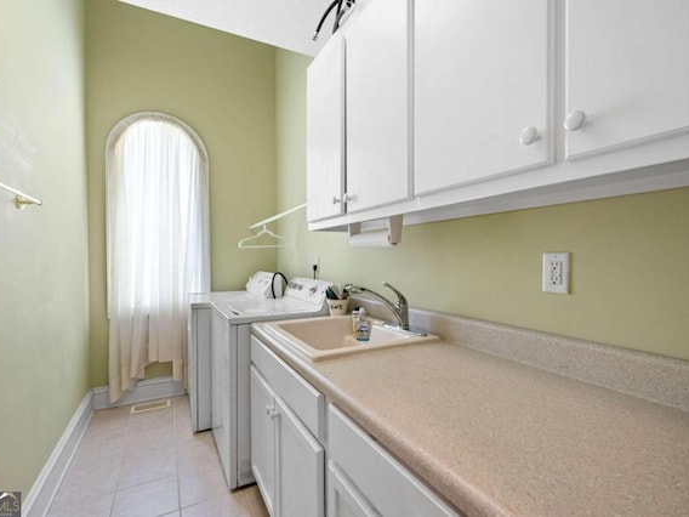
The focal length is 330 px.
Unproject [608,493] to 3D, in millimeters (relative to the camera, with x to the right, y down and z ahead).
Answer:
(370, 331, 477)

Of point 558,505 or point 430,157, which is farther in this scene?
point 430,157

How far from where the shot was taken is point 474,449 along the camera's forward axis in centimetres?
58

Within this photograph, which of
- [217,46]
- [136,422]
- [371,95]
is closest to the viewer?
[371,95]

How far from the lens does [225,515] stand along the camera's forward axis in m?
1.56

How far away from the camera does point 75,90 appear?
87.0 inches

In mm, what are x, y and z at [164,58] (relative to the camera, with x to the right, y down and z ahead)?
(-1553, -1715, 2777)

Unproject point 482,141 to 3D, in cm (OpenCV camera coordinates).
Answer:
(33, -28, 80)

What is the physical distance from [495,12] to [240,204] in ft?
8.80

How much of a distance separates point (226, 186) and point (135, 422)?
2.04m

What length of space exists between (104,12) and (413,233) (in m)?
3.09

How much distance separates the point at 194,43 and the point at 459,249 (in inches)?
120

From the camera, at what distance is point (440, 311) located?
1362 mm

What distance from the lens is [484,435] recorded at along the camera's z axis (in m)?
0.63

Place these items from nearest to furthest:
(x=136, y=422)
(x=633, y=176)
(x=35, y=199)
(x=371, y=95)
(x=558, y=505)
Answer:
(x=558, y=505) → (x=633, y=176) → (x=371, y=95) → (x=35, y=199) → (x=136, y=422)

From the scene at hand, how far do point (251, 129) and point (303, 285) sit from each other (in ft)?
5.86

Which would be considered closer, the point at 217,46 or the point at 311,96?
the point at 311,96

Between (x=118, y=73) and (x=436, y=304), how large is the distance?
10.0ft

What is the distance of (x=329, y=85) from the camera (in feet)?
4.82

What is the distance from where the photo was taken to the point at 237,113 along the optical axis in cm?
307

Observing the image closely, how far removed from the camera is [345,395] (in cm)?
81

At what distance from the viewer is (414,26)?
3.28ft

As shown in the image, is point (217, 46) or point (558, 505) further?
point (217, 46)
